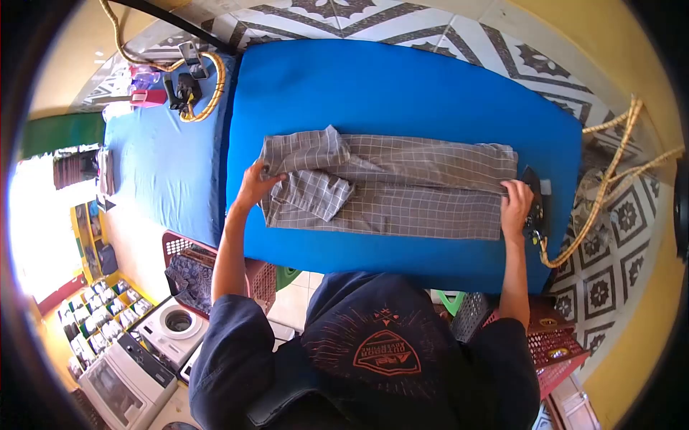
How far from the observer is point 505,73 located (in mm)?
431

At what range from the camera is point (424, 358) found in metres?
0.210

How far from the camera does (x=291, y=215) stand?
0.593 metres

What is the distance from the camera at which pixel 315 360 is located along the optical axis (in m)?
0.198

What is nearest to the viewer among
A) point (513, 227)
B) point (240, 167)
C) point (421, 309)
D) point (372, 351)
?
point (372, 351)

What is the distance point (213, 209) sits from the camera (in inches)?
24.89

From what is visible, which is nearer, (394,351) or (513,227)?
(394,351)

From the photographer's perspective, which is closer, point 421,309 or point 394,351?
point 394,351

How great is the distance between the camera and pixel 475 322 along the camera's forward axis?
0.711 m

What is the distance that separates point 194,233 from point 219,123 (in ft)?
1.330

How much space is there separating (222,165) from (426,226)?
637 mm

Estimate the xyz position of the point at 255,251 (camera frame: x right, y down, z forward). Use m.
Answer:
(-0.302, 0.134, 0.627)

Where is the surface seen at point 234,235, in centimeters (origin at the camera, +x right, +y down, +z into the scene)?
(-24.7, 5.7, 40.7)

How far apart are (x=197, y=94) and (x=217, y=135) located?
0.185 metres

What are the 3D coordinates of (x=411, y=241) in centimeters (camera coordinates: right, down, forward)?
(15.5, 9.0, 58.1)

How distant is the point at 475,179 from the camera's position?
46.2cm

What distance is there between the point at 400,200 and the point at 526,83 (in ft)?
1.791

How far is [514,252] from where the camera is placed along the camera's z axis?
39.7 cm

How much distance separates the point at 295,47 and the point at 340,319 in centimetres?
66.8

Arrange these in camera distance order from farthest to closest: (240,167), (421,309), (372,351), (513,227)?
(240,167)
(513,227)
(421,309)
(372,351)

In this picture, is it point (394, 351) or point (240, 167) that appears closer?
point (394, 351)

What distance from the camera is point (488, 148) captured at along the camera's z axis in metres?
0.462

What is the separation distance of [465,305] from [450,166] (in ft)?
2.460
